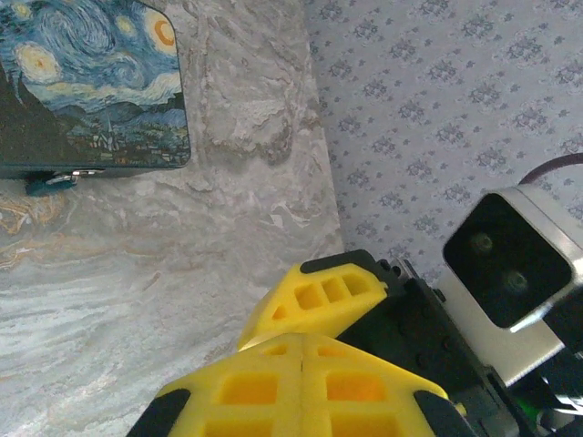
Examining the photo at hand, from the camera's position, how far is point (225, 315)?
0.43 meters

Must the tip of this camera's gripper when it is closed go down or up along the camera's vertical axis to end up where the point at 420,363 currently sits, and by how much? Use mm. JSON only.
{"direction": "down", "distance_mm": 29}

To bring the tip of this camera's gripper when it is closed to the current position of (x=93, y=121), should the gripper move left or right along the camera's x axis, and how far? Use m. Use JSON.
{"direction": "left", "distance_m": 0.135}

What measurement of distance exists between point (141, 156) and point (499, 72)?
0.62 metres

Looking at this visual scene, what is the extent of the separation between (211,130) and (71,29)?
8.62 inches

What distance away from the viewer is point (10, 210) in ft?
0.83

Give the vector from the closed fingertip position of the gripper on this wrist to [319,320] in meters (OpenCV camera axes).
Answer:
(0.008, 0.004, 0.045)

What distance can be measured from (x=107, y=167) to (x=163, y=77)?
9.4 centimetres

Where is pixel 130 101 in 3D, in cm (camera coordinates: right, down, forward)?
(-12.1, -8.6, 26.0)

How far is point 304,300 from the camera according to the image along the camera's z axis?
14.6cm

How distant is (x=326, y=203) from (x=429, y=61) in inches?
12.95

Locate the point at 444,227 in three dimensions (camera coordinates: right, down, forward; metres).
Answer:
(0.299, 0.016, 0.719)

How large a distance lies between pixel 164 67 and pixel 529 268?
11.29 inches

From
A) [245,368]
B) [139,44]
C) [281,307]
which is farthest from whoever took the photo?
[139,44]

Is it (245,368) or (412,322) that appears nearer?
(245,368)

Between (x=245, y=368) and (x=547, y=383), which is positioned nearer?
(x=245, y=368)

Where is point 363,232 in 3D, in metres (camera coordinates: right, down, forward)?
(0.152, 0.030, 0.803)

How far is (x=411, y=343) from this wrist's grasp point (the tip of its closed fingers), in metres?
0.09

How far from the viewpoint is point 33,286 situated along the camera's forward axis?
26.2cm

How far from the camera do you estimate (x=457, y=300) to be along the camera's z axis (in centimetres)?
17.4

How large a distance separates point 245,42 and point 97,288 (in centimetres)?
39.2

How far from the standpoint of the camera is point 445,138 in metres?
0.68

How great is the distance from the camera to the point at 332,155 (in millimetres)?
798

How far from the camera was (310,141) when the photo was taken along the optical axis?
0.67 metres

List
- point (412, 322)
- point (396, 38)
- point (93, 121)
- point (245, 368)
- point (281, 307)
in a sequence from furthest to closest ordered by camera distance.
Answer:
1. point (396, 38)
2. point (93, 121)
3. point (412, 322)
4. point (281, 307)
5. point (245, 368)

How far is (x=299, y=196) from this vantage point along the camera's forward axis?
0.62 meters

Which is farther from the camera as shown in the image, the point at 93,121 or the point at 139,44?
the point at 139,44
